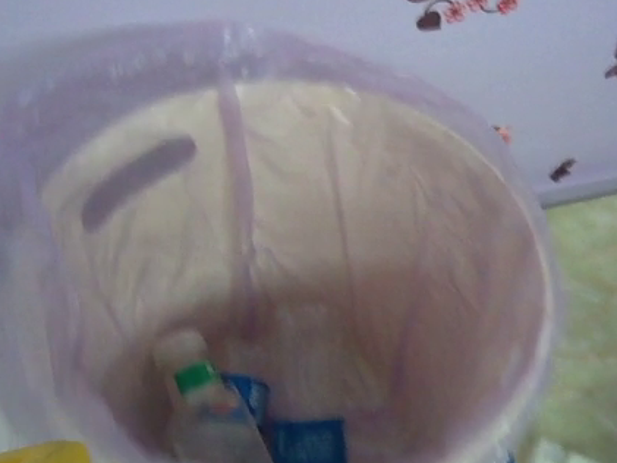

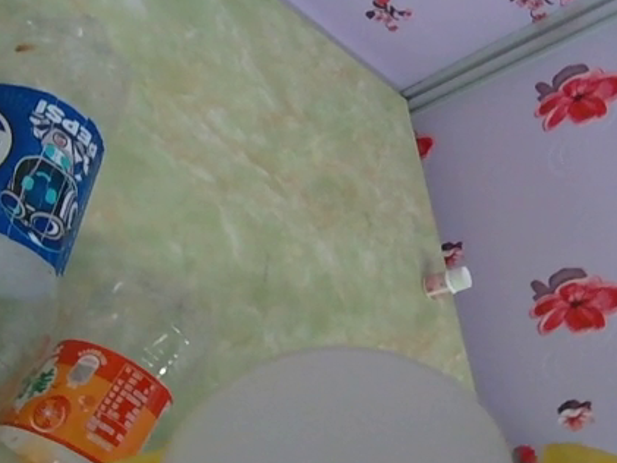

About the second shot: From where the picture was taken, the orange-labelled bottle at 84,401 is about 9.2 inches away.
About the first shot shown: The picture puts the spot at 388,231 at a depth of 16.9 inches.
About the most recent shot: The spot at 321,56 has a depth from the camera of 25.4 inches.
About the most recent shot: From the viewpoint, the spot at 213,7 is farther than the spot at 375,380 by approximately 16.9 inches.
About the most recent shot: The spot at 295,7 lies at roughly 25.8 inches from the camera.
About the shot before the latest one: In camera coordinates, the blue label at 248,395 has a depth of 18.9 inches.
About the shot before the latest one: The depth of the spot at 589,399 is 21.9 inches.
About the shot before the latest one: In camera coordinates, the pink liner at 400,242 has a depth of 16.9 inches.
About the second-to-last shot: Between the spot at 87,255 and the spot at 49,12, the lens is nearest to the spot at 87,255.
